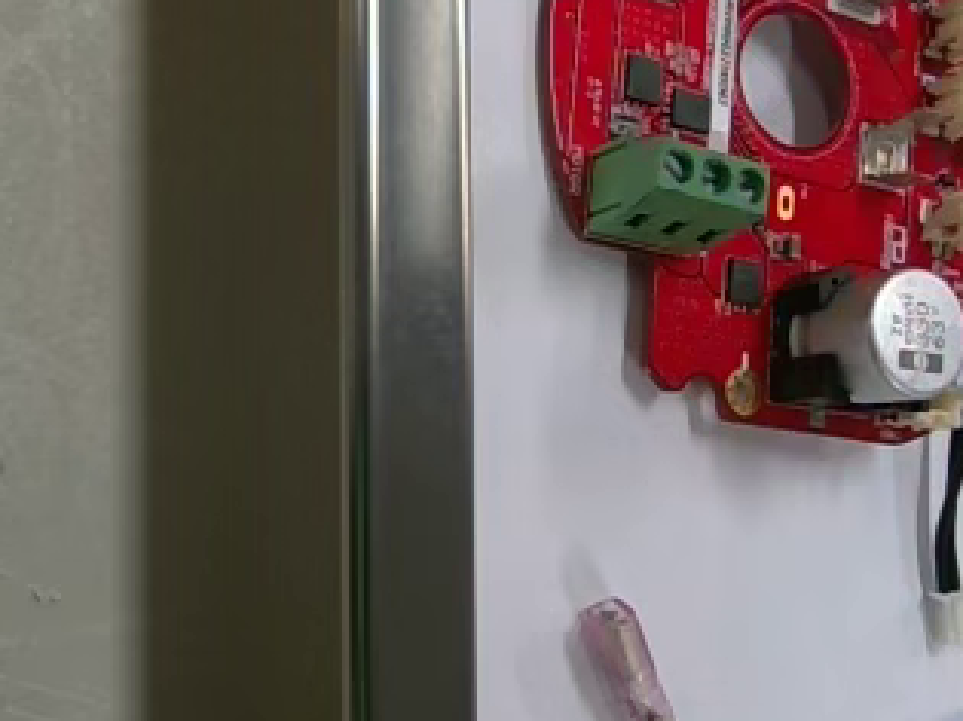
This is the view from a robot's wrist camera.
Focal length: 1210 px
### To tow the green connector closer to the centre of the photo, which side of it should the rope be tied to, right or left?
left

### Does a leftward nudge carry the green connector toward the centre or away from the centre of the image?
toward the centre

